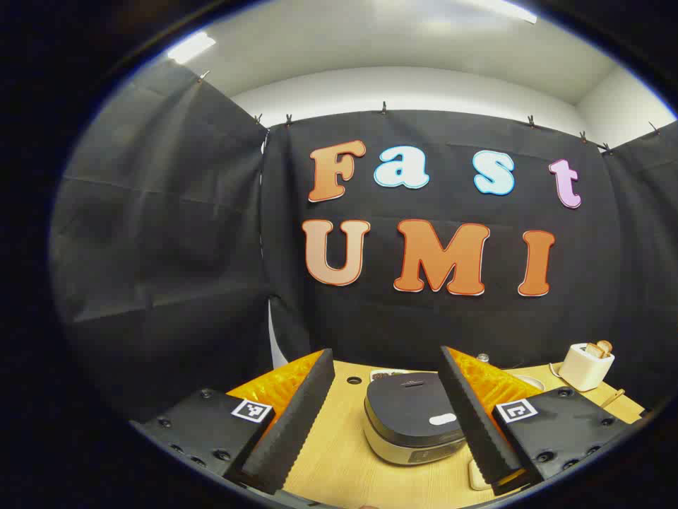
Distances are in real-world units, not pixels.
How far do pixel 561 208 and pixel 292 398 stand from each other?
1.087 meters

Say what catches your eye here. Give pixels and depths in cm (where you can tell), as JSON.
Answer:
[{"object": "bench", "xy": [344, 452]}, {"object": "rice cooker", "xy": [414, 426], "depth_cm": 23.6}]

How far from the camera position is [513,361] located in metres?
0.628

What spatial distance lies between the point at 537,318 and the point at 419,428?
76.5 centimetres

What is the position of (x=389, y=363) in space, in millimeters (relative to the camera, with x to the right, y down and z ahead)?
(197, 532, 853)

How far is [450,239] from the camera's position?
2.496 feet

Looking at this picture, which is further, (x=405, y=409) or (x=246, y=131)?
(x=246, y=131)

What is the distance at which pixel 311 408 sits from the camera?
0.324ft

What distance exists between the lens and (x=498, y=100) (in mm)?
699

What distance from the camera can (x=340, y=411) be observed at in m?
0.524

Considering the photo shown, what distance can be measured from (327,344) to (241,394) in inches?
39.60

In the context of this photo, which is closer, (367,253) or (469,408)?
(469,408)

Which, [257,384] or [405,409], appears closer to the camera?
[257,384]

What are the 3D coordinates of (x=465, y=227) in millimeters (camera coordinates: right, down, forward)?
(465, -116, 737)

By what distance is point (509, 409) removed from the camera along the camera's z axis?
48mm

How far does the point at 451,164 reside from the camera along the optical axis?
76.2 cm

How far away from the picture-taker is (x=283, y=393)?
0.096m

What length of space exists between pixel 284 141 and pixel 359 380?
4.300ft
